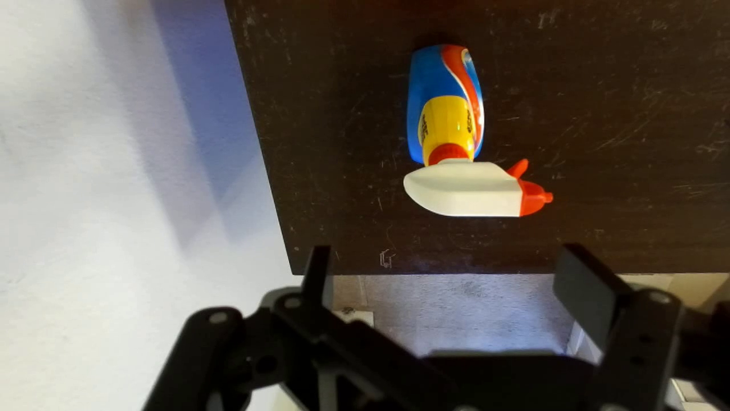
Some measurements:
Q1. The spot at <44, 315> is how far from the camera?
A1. About 20.4 inches

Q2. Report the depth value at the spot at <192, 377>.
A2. About 3.4 inches

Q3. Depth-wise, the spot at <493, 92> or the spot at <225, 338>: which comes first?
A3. The spot at <225, 338>

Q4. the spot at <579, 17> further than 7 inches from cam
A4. Yes

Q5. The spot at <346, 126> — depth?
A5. About 21.5 inches

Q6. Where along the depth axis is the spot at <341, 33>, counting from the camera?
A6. About 19.0 inches

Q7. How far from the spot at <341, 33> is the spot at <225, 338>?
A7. About 17.6 inches

